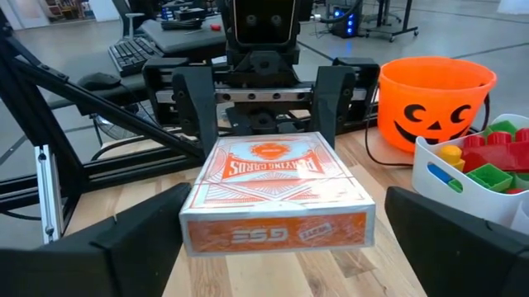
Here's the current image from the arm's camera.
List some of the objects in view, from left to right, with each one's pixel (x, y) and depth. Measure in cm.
- black computer mouse: [97, 81], 74.5 cm
- orange pumpkin bucket: [437, 100], 40.8 cm
- blue toy block: [437, 172], 36.4 cm
- yellow toy block: [451, 154], 39.4 cm
- white plastic bin: [475, 200], 31.7 cm
- green toy block: [488, 176], 34.3 cm
- green toy block: [504, 125], 41.3 cm
- red toy block: [509, 157], 35.8 cm

